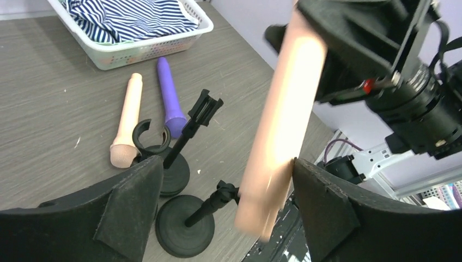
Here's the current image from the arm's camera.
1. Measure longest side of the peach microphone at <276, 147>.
Approximately 14.3 centimeters.
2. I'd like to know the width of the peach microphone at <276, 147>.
Approximately 3.1 centimeters.
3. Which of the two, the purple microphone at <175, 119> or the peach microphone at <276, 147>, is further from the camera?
The purple microphone.
